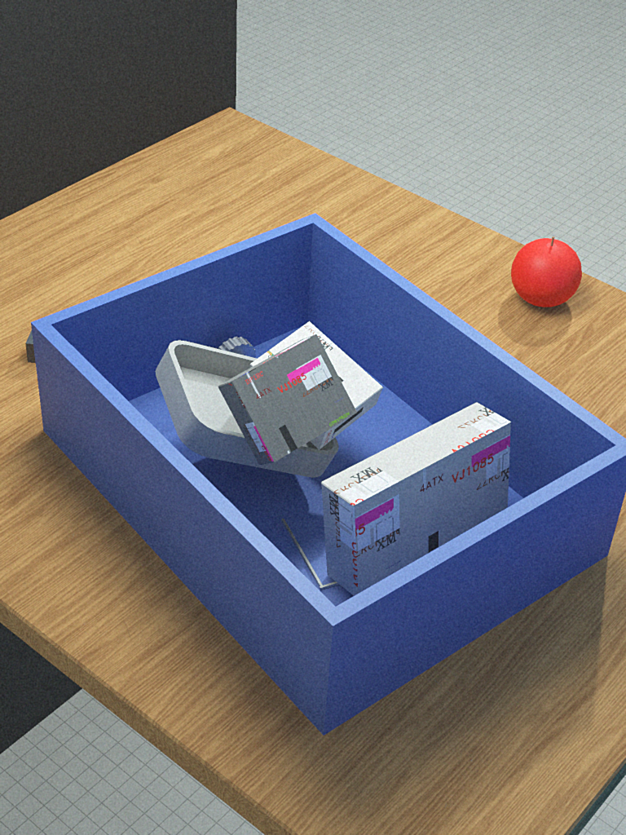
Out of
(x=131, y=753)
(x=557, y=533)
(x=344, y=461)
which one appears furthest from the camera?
(x=131, y=753)

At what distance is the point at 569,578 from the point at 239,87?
2.660m

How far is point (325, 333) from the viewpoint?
1.285 metres

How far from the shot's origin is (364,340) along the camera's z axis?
123.5cm

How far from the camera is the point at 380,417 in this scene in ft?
3.947

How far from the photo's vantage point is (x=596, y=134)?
3393 millimetres

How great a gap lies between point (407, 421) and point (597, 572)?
22.8cm

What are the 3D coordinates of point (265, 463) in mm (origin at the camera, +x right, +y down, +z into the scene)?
(-37, 36, 1027)

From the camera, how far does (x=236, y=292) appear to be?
1.215 metres

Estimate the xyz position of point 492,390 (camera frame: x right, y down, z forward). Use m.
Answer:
(0.151, -0.022, 1.109)

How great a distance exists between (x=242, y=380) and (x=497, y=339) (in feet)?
1.252

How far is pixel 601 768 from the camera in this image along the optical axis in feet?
3.059

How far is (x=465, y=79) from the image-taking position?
359.3cm

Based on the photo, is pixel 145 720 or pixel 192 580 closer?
pixel 145 720

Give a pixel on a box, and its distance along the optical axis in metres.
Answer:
[288, 399], 1.023 metres

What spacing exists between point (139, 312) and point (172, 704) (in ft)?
1.178

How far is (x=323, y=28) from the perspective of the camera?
3.791m

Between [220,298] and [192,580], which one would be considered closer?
[192,580]
